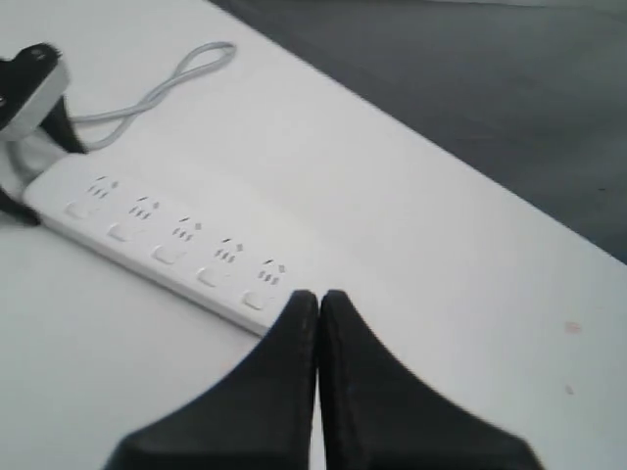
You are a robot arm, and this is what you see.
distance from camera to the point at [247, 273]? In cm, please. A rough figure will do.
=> 42 cm
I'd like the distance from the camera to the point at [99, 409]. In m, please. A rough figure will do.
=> 0.36 m
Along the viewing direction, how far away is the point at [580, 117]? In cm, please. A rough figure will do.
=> 78 cm
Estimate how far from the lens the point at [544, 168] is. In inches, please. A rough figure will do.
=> 34 in
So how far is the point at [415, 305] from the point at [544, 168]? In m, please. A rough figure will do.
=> 0.52 m
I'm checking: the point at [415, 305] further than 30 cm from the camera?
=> yes
